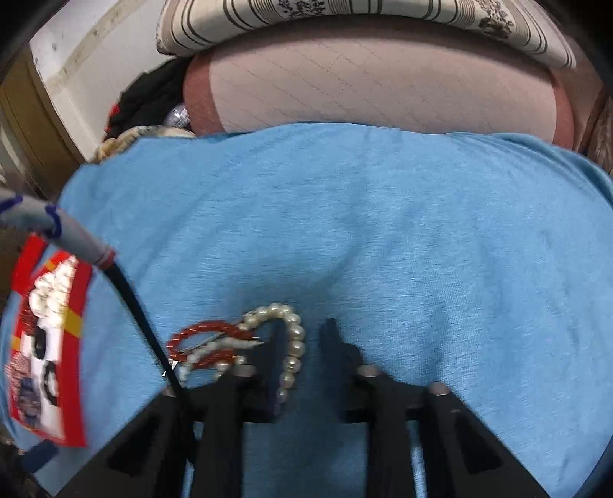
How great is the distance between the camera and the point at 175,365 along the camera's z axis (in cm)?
13.1

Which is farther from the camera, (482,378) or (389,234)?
(389,234)

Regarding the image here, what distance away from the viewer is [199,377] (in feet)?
0.423

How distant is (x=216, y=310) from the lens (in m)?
0.154

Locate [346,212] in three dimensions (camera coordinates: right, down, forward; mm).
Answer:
(35, -42, 182)

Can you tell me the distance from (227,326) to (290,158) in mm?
194

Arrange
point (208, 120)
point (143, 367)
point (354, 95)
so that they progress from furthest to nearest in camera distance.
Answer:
point (208, 120), point (354, 95), point (143, 367)

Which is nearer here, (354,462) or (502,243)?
(354,462)

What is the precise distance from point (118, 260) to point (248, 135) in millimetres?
258

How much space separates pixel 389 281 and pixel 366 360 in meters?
0.052

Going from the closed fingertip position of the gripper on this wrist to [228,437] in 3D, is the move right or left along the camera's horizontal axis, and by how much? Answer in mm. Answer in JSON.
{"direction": "left", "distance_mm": 22}

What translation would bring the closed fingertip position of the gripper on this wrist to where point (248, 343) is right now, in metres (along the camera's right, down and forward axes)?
(-0.033, 0.010, 0.003)

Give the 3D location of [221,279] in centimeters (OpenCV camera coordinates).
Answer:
(-6.0, 1.1, 16.7)

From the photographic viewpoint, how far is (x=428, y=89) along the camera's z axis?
237 mm

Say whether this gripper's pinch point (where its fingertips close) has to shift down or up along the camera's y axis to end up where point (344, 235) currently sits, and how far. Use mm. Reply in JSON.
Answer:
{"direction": "up", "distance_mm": 58}

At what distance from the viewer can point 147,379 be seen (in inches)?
5.12

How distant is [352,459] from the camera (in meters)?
0.089

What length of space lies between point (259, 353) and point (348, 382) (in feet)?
0.127

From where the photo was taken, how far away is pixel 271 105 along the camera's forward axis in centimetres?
31.0

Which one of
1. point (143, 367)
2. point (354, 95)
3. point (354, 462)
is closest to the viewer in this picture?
point (354, 462)

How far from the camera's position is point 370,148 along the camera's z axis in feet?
0.781

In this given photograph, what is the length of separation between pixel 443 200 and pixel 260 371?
19.0 cm

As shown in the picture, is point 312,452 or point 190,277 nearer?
point 312,452

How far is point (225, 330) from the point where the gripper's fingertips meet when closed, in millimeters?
51

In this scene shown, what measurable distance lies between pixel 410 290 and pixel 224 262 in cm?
13.5

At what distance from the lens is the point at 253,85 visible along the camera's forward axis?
0.287 metres

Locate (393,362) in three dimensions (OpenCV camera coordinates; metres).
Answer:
(0.049, 0.053, 0.114)
